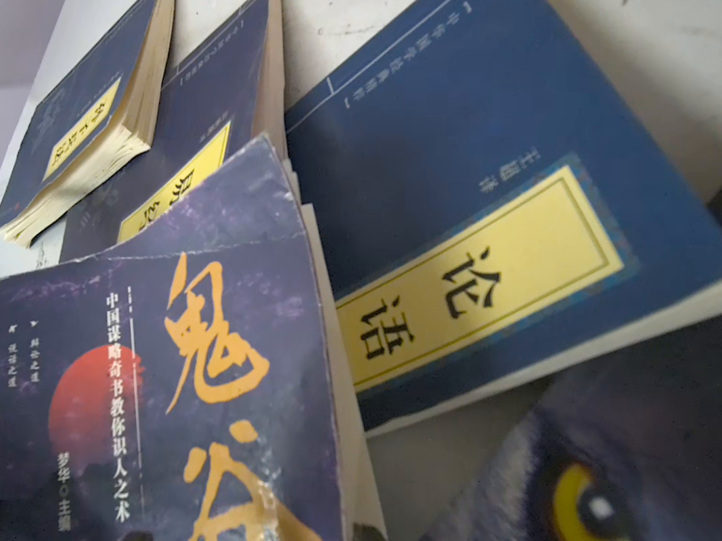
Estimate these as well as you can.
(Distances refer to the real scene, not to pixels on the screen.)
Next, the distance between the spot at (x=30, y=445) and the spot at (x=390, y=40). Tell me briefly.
About 18.3 centimetres apart.
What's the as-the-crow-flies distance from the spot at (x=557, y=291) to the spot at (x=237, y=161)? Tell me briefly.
About 8.8 centimetres apart.
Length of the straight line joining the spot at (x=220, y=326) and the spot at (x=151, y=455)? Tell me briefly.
approx 3.9 centimetres
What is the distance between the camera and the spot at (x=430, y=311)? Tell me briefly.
Approximately 13.3 centimetres.
